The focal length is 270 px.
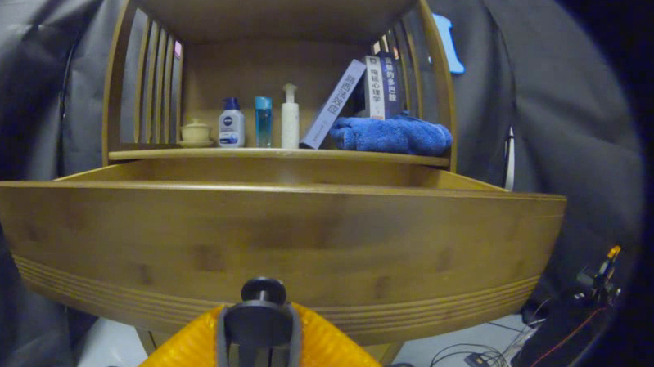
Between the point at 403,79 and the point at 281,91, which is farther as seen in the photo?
the point at 281,91

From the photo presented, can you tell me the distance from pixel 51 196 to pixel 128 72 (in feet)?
2.290

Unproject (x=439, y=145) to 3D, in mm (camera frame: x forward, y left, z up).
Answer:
(381, -175, 68)

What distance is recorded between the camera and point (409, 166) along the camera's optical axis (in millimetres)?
421

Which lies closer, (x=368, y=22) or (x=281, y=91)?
(x=368, y=22)

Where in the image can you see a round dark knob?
[263,291]

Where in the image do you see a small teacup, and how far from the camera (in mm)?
(196,132), 556 mm

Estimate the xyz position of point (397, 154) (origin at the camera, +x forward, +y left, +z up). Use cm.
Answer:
(38.4, -10.5, 4.9)

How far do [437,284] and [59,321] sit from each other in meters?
0.861

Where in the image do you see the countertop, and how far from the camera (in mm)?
(286, 155), 360 mm

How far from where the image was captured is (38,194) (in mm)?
112

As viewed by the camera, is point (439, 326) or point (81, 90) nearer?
point (439, 326)

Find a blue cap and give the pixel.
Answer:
(232, 104)

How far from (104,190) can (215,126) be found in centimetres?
58.1

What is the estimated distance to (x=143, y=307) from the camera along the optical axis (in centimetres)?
14.2

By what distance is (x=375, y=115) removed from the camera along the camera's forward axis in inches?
21.90

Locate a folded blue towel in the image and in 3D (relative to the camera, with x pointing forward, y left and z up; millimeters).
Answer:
(392, 135), at (379, -98, 80)

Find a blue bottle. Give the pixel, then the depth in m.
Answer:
(263,122), 0.603 m

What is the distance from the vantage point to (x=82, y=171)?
51.0 cm

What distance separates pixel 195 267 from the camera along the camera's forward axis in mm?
143

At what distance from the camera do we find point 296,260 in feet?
0.498

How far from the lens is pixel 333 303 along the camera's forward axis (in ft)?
0.530

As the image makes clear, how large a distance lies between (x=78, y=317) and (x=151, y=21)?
0.934m
